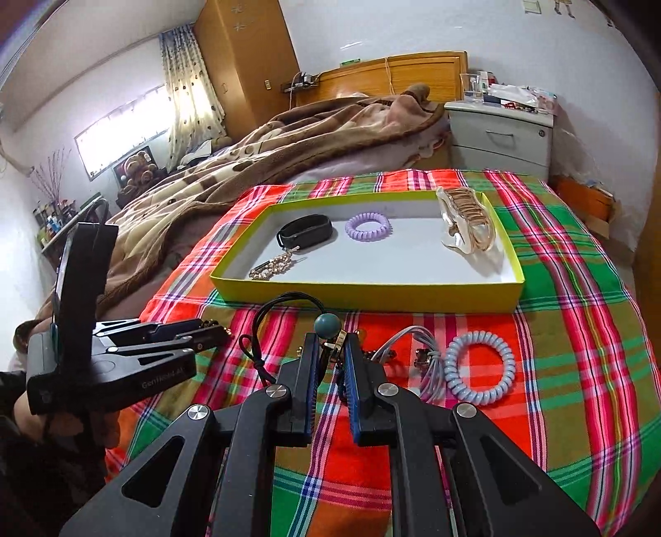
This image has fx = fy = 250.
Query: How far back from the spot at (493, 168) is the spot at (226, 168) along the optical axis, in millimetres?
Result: 146
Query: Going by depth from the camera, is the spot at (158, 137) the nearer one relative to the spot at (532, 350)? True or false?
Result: False.
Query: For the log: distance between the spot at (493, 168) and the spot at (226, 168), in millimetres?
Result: 974
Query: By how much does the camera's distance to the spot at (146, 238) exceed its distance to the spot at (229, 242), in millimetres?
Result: 266
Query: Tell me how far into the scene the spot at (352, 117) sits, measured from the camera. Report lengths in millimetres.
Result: 976
